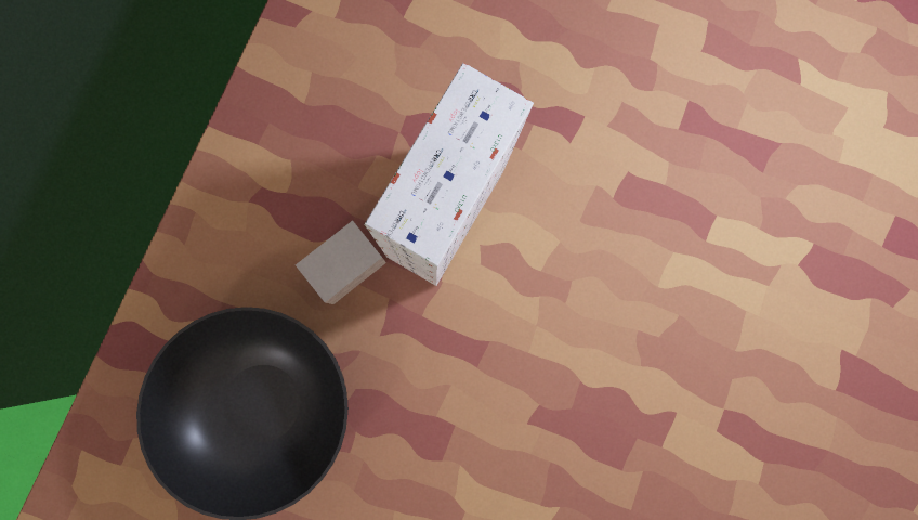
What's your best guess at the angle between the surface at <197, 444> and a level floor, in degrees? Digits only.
43
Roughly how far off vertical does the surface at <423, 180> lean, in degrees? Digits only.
90
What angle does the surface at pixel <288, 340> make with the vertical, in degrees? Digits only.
48
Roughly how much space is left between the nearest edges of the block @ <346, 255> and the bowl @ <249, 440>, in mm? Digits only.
28
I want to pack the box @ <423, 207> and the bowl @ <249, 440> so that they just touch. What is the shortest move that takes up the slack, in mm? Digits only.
97
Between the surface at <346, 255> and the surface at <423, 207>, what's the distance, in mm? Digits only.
173
